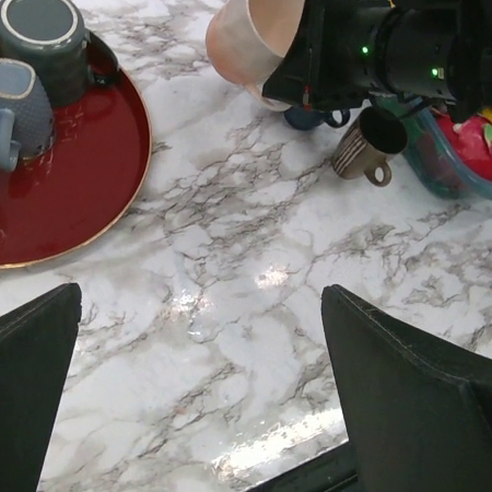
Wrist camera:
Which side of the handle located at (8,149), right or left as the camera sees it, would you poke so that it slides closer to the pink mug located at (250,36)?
left

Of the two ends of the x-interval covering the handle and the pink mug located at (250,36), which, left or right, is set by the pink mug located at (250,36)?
right

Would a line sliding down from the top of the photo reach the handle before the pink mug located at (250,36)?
no

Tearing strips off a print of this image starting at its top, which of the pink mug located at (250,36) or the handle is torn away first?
the pink mug

